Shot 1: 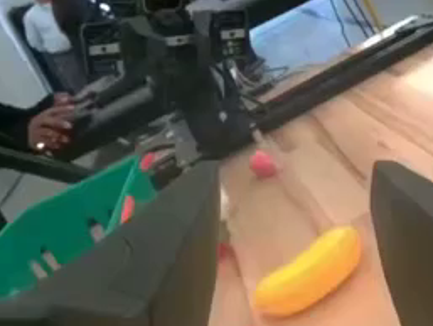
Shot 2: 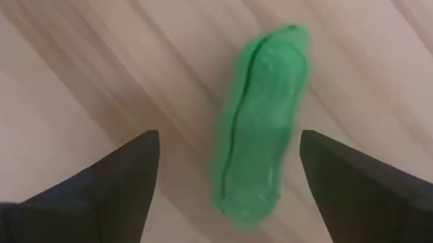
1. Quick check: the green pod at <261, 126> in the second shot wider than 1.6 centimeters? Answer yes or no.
Yes
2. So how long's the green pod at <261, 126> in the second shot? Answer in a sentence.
The length of the green pod at <261, 126> in the second shot is about 8.4 centimeters.
